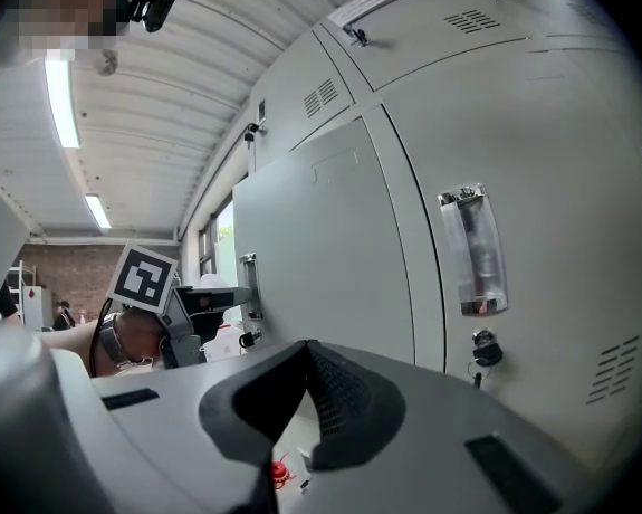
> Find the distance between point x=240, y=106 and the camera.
1.205 metres
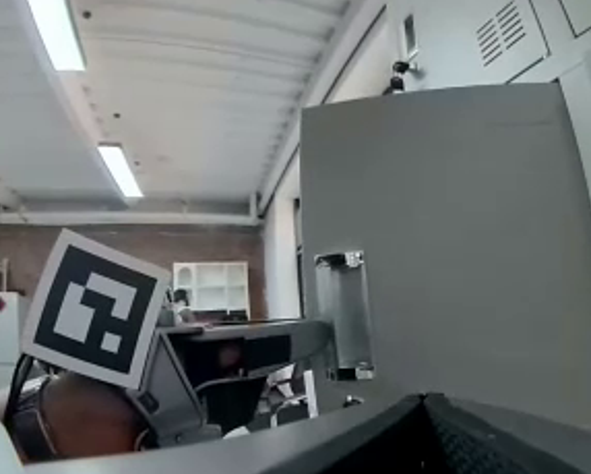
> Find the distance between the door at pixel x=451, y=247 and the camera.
0.210 metres
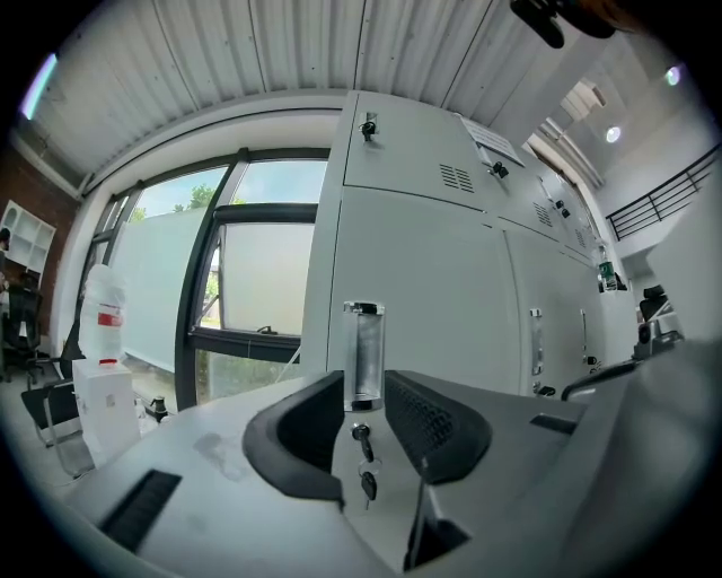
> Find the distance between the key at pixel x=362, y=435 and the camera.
0.133 metres
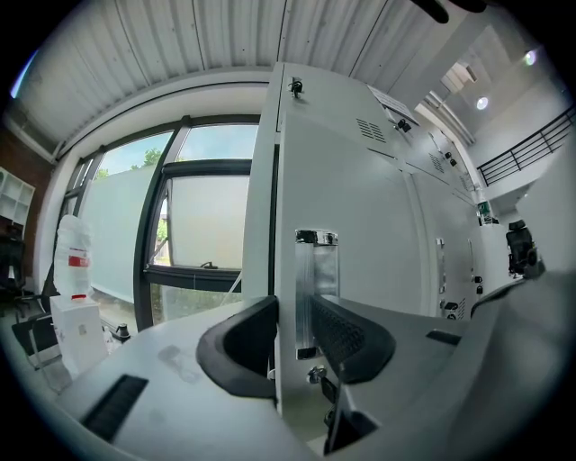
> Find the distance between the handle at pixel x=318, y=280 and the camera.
0.111 metres
